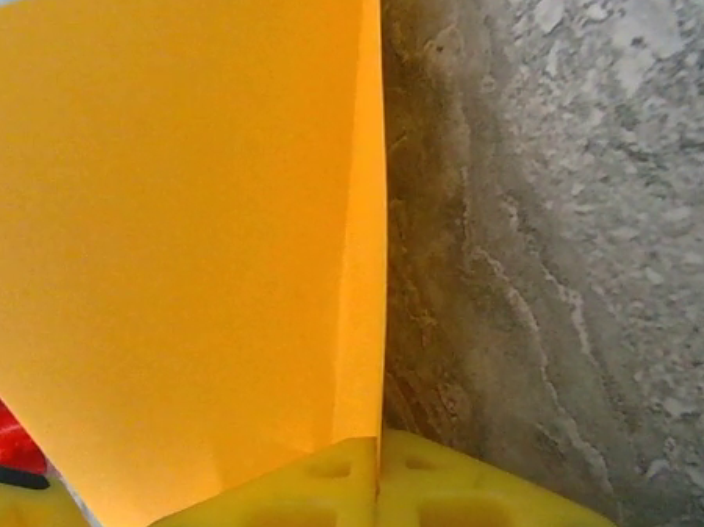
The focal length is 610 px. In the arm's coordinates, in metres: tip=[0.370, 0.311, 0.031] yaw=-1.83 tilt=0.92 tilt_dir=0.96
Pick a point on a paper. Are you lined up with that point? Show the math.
Paper: pixel (127, 194)
Going straight down, the gripper lands at: (435, 439)
Gap right in the picture ≈ -0.039 m
Gap up in the picture ≈ 0.040 m
Picture right, in the arm's axes = (cos(yaw), sin(yaw)) = (cos(-1.83), sin(-1.83)) = (-0.256, -0.967)
Picture up, in the arm's axes = (-sin(yaw), cos(yaw)) = (0.967, -0.256)
Move = gap right * picture right + gap up * picture up = -0.039 * (-0.256, -0.967) + 0.040 * (0.967, -0.256) = (0.049, 0.027) m
Goal = tip + move = (0.370, 0.311) + (0.049, 0.027) = (0.419, 0.338) m
Distance to move = sqrt(0.049^2 + 0.027^2) = 0.056 m
Lined up (within 0.02 m)? 0.056 >= 0.02, so no
